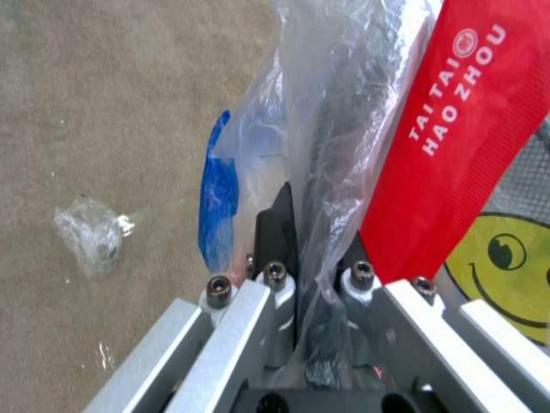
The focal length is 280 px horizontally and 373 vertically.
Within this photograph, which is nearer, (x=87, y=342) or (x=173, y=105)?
(x=87, y=342)

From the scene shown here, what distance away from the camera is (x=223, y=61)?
0.828 m

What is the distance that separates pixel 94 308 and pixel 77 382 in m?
0.081

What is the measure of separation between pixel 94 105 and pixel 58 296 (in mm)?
304

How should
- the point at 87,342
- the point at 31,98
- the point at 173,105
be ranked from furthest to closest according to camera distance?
the point at 173,105 → the point at 31,98 → the point at 87,342

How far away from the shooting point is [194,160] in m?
0.654

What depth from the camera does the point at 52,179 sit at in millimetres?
487

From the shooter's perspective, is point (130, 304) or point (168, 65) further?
point (168, 65)

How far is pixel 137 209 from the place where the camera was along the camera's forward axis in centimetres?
54.3

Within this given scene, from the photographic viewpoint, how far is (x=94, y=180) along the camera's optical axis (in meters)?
0.523

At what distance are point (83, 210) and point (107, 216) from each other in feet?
0.119

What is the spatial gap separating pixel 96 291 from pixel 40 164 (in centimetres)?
20.0

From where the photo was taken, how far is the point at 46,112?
1.723 feet

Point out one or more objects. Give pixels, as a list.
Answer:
- yellow smiley sticker [505,264]
- wrapper [458,132]

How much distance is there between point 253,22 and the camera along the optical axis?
97.8 centimetres

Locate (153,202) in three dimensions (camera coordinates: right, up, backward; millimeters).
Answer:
(-245, 5, -565)

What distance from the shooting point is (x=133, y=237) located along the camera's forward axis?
51.9cm

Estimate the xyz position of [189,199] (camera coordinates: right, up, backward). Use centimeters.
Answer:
(-18.4, 1.0, -61.2)
